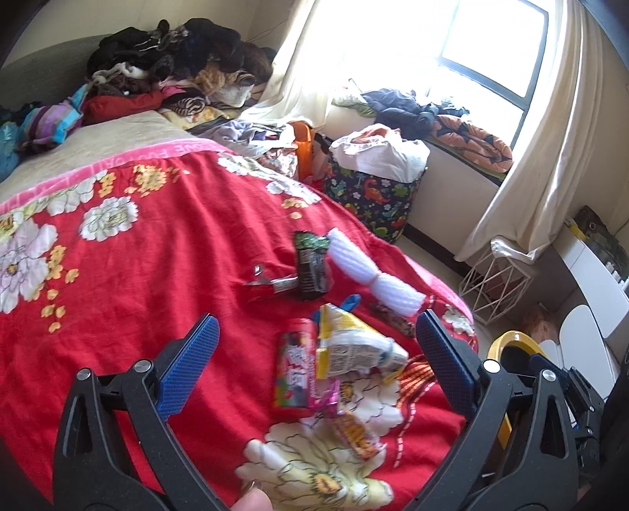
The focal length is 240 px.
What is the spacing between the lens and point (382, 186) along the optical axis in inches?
43.33

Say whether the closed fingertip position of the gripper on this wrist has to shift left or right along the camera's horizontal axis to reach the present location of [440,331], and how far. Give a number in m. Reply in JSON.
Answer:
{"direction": "right", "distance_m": 0.054}

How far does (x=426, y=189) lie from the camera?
1378 mm

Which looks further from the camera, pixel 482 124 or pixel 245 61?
pixel 245 61

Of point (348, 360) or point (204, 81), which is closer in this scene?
point (348, 360)

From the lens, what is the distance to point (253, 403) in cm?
16.1

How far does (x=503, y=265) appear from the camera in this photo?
3.361 ft

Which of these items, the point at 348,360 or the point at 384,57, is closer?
the point at 348,360

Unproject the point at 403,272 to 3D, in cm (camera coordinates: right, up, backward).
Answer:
(13.5, -3.3, -34.8)

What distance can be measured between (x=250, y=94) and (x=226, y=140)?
1.746 feet

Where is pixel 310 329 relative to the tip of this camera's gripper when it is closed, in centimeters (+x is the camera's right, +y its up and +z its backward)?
(-0.3, -4.0, -8.9)

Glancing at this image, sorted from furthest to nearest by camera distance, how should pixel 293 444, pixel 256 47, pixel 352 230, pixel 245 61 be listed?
1. pixel 256 47
2. pixel 245 61
3. pixel 352 230
4. pixel 293 444

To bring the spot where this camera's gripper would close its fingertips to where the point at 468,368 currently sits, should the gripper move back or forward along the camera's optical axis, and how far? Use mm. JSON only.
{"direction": "back", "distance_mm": 65}

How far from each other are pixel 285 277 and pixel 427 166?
1392mm

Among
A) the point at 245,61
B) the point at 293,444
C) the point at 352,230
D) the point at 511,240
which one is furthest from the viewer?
the point at 245,61

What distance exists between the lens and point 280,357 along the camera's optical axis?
0.192m

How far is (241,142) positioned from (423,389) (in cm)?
125.8

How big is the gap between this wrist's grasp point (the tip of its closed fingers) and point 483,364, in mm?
91

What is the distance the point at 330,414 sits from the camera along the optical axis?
15.5 cm

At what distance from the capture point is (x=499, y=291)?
1124 mm

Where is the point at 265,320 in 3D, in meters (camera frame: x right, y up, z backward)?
(-0.049, -0.072, -0.237)

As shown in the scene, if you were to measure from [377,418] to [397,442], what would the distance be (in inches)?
1.42

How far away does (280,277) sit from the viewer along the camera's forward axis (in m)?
0.284

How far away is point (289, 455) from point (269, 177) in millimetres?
496

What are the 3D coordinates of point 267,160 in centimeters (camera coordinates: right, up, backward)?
(-25.4, 48.8, -123.8)

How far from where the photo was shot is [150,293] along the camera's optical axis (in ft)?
0.675

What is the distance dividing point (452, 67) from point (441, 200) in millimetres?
1362
